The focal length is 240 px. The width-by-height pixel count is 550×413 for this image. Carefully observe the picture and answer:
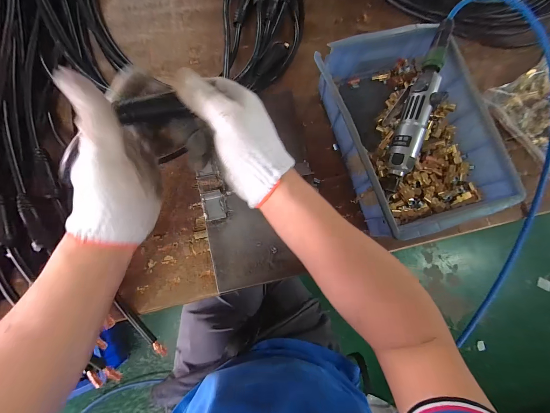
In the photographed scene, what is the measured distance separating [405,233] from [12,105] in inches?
22.42

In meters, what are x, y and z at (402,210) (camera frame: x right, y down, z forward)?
(0.189, 0.006, 0.354)

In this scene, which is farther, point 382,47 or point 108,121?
point 382,47

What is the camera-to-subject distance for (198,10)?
1.435 ft

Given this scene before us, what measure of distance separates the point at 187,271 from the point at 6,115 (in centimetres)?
33.3

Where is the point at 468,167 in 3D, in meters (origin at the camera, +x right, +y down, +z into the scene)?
(0.304, -0.061, 0.375)

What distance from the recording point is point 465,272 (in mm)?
1143

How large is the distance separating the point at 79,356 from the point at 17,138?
31.4 cm

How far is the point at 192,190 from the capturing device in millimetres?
376

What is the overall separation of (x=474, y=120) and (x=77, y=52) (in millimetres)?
626

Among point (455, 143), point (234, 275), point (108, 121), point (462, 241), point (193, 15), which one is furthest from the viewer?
point (462, 241)

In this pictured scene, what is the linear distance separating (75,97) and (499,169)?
1.595 feet

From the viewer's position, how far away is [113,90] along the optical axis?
9.09 inches

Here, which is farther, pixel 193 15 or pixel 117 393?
pixel 117 393

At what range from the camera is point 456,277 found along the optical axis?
3.712 ft

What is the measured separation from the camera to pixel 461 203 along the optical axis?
37.0 cm

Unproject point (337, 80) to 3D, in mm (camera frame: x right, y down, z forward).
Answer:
(102, -205, 390)

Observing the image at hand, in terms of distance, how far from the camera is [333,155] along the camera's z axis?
0.403 meters

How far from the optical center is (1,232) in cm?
29.5

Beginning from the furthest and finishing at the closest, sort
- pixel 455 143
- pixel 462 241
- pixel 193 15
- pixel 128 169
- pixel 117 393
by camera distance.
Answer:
pixel 462 241 → pixel 117 393 → pixel 193 15 → pixel 455 143 → pixel 128 169

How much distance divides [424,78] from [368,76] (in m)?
0.099

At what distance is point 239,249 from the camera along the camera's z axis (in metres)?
0.350
